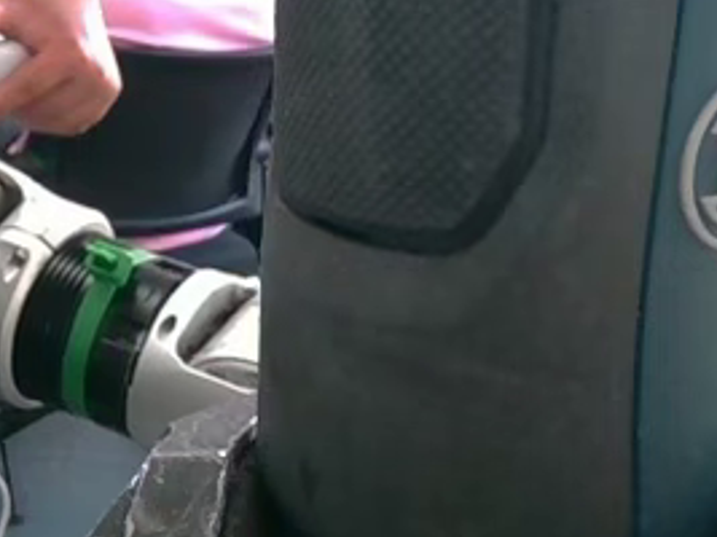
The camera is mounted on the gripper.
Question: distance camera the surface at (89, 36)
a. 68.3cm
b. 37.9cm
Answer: a

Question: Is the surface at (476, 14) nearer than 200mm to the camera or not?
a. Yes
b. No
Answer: a

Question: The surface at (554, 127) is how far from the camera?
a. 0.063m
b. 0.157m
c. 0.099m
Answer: a

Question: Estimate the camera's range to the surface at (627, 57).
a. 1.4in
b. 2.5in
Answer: b

